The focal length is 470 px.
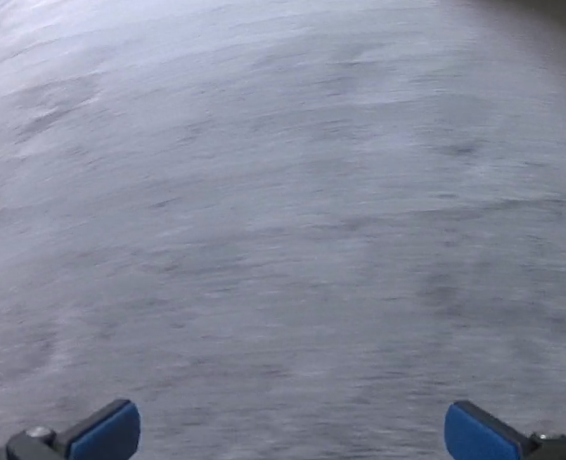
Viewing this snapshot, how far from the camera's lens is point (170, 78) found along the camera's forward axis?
1.292 feet

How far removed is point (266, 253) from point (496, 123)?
0.21 metres

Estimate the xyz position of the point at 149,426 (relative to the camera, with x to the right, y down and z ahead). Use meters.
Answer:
(-0.061, 0.088, 0.196)

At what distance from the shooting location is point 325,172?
300 millimetres

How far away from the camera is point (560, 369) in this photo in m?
0.20

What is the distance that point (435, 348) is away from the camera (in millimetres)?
215

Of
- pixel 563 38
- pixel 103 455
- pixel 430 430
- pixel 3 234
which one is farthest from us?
pixel 563 38

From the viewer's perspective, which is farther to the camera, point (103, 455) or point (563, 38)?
point (563, 38)

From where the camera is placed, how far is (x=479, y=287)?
0.24 meters

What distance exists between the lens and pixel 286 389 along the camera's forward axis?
0.20m

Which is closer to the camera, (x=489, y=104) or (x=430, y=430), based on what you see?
(x=430, y=430)

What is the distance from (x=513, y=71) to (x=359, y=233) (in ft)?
0.84

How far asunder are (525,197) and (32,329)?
1.012ft

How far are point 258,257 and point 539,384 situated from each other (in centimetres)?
16.1

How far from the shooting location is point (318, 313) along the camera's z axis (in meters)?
0.23

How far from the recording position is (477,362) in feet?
0.68

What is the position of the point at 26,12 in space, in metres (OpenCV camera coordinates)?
(-0.393, -0.351, 0.604)

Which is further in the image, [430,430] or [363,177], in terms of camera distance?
[363,177]

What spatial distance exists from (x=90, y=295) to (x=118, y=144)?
13.6cm

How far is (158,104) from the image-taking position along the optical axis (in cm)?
36.8

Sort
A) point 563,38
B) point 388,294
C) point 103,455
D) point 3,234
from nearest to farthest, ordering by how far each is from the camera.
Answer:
point 103,455 < point 388,294 < point 3,234 < point 563,38

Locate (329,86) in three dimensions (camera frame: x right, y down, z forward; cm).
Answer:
(3.7, -11.6, 36.8)

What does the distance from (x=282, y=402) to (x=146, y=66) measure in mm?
342
